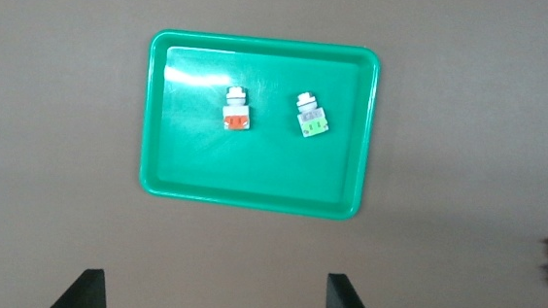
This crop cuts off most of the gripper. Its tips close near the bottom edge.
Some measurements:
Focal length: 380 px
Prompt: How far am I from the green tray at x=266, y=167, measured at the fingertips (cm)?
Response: 42.8

